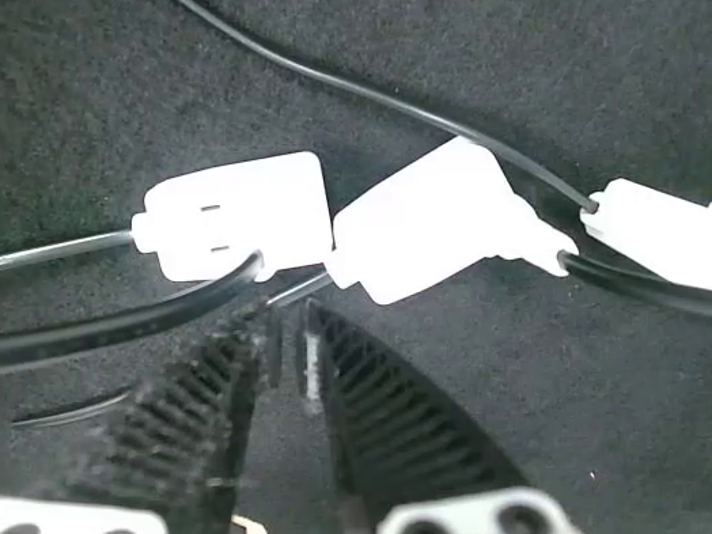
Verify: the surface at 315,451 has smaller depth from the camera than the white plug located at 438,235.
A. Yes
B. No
B
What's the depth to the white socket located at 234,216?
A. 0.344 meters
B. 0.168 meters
B
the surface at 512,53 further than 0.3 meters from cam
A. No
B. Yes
A
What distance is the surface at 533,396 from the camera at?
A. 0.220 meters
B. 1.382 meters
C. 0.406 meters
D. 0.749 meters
A
